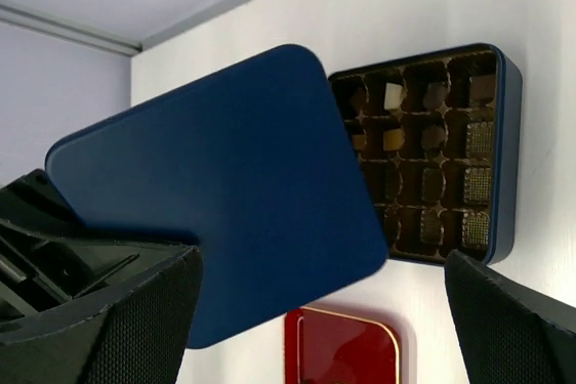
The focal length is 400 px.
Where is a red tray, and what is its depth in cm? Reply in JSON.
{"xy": [333, 348], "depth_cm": 48.2}
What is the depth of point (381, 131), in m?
0.408
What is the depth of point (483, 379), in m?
0.113
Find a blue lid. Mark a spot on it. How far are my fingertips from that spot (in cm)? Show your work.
Where the fingertips would meet: pixel (321, 259), depth ~ 14.9 cm
Blue lid: pixel (236, 164), depth ~ 25.8 cm
Ahead = object depth - fingertip depth = 25.8 - 14.9 = 10.9 cm
Right of the fingertips ~ -5.7 cm
Down from the fingertips ~ -4.8 cm
Straight-line distance = sqrt(ahead**2 + right**2 + down**2) = sqrt(10.9**2 + (-5.7)**2 + (-4.8)**2) = 13.2 cm
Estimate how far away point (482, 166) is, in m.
0.362
